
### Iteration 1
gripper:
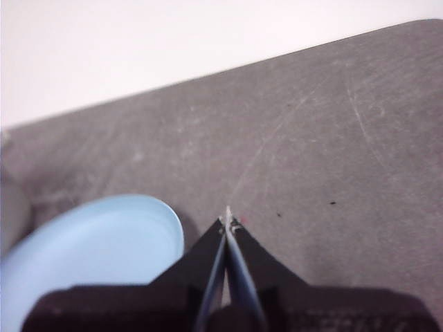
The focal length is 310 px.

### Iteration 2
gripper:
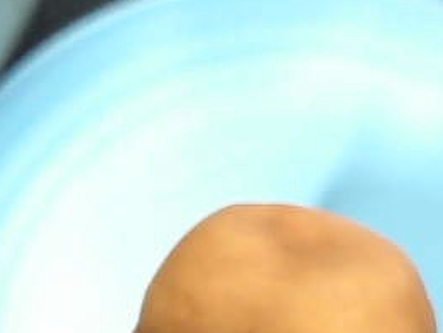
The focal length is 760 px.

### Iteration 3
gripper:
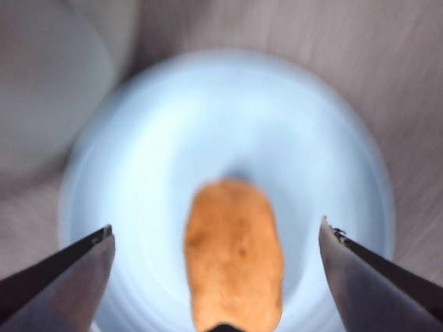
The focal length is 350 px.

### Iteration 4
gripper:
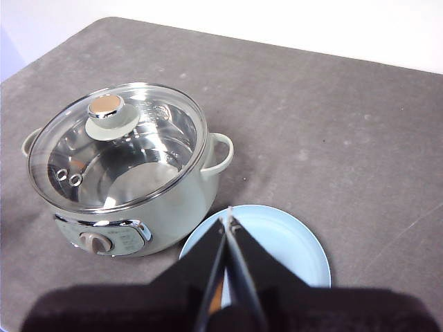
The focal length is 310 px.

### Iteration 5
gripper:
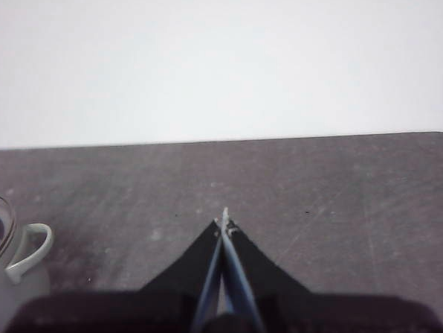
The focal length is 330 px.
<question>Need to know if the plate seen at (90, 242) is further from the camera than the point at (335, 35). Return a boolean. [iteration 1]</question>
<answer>False</answer>
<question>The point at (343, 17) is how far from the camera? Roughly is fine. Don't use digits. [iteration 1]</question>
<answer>Seventy-one centimetres</answer>
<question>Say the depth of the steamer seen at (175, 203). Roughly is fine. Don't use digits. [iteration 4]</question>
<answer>Forty centimetres</answer>
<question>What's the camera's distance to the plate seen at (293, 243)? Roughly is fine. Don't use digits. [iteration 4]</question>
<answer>Forty-five centimetres</answer>
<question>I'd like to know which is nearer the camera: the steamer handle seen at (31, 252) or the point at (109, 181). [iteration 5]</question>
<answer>The steamer handle seen at (31, 252)</answer>
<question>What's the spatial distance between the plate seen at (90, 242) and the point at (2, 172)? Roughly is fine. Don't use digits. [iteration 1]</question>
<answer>Twelve centimetres</answer>
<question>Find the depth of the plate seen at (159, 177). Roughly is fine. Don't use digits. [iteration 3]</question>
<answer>Twenty-four centimetres</answer>
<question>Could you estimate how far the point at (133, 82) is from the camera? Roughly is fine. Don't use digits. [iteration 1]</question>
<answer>Seventy-seven centimetres</answer>
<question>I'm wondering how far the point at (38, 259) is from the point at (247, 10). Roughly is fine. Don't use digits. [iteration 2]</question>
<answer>Eight centimetres</answer>
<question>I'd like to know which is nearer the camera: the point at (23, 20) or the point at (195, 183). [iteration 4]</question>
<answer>The point at (195, 183)</answer>
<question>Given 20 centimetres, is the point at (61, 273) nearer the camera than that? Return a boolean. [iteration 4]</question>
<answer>False</answer>
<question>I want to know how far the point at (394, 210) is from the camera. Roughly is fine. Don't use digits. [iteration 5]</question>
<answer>Fifty-five centimetres</answer>
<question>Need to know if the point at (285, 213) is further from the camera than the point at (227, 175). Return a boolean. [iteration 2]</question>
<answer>False</answer>
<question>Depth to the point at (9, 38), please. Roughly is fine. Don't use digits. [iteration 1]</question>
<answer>Seventy-one centimetres</answer>
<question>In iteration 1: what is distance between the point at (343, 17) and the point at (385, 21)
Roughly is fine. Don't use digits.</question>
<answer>Ten centimetres</answer>
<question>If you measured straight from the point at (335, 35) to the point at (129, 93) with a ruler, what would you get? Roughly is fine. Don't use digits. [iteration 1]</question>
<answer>Fifty-two centimetres</answer>
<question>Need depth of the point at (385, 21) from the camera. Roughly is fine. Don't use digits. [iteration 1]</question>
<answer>Seventy-one centimetres</answer>
